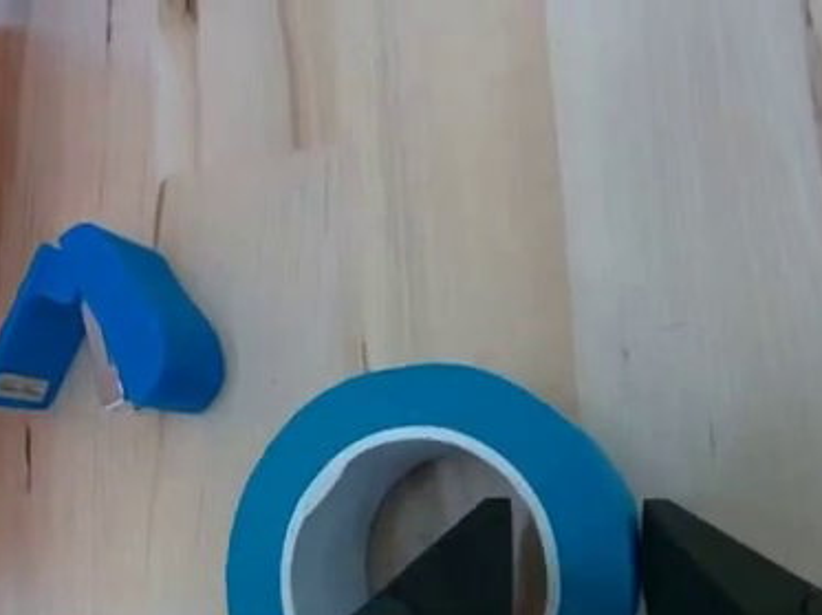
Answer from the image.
The true width of the small blue stapler is 3.8 cm.
The small blue stapler lies at roughly 13.1 cm from the camera.
Seen from the camera, the tape roll lies at a depth of 10.3 cm.
